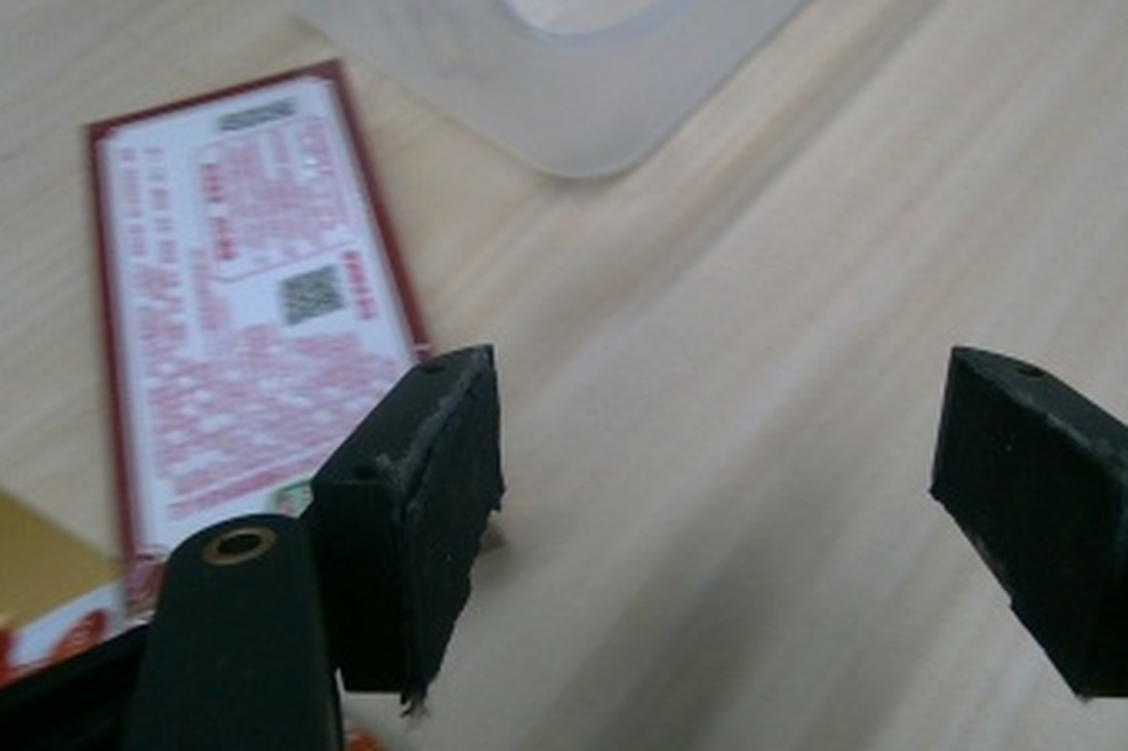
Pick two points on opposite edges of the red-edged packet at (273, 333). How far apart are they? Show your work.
True size ~ 6.7 cm
Edge pixels: (103, 355), (421, 315)
Apparent size = sqrt((421 - 103)**2 + (355 - 315)**2) = 321 px
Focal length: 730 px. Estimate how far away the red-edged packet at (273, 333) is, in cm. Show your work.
Distance = focal length * true size / apparent size = 730 * 6.7 / 321 = 15.2 cm
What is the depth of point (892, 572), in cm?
14.3
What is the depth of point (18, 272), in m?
0.17
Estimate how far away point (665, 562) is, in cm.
14.4
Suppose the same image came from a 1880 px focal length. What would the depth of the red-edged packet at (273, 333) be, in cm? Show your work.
Distance = focal length * true size / apparent size = 1880 * 6.7 / 321 = 39.2 cm
